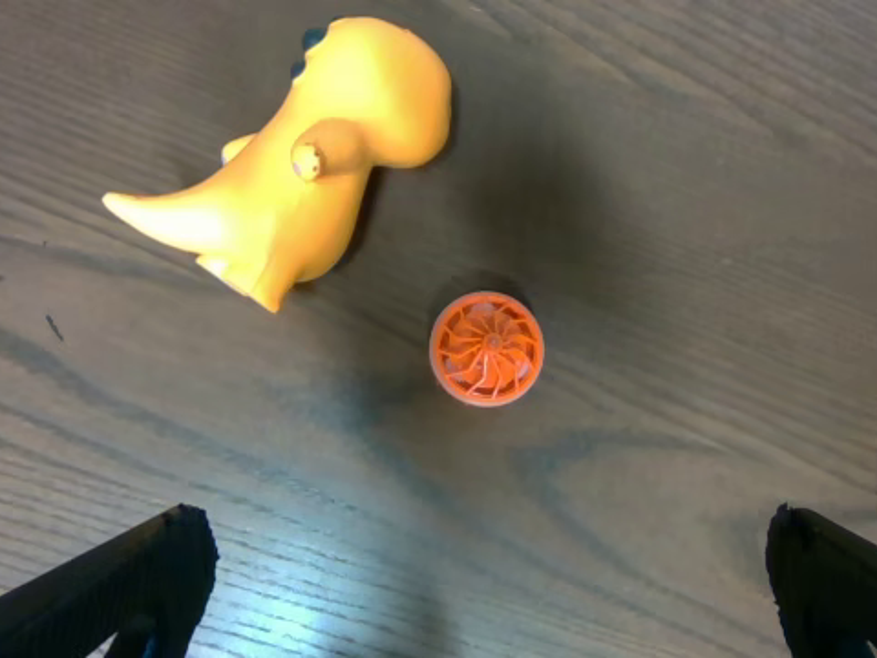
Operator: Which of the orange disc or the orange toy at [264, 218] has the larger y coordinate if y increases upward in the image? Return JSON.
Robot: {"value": "the orange toy"}
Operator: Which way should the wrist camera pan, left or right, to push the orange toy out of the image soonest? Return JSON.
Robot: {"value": "right"}
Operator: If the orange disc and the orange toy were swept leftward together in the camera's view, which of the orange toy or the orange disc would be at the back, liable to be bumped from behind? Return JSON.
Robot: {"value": "the orange disc"}
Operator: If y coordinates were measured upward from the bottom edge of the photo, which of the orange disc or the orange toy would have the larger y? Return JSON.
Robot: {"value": "the orange toy"}
